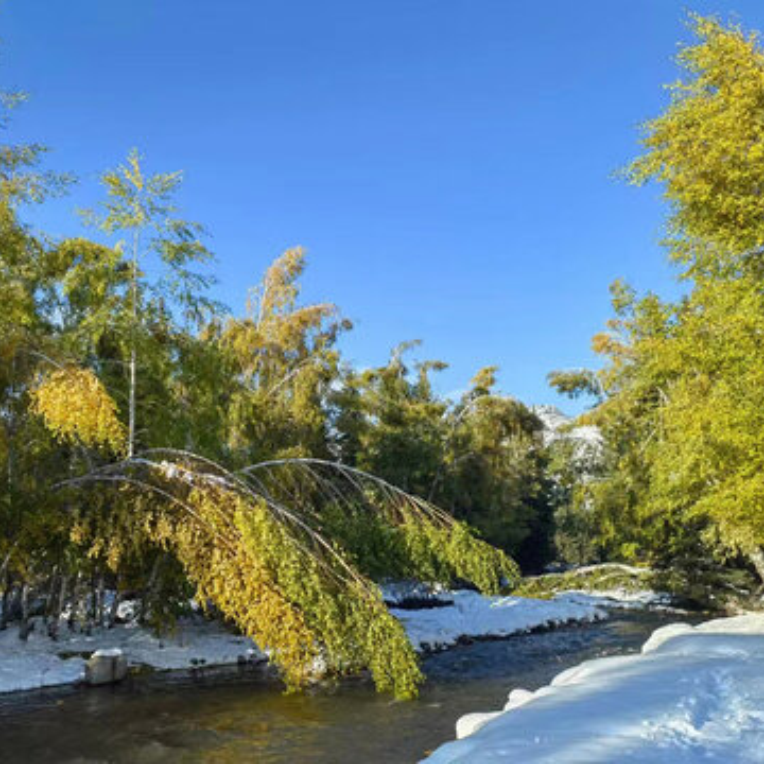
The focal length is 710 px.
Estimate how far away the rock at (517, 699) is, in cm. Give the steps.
Edge pixels: (502, 709), (534, 692)
Physical size ≈ 40.5 cm
Apparent size = sqrt((534 - 502)^2 + (709 - 692)^2) = 36 px
Distance = focal length * physical size / apparent size = 710 * 40.5 / 36 = 798.8 cm
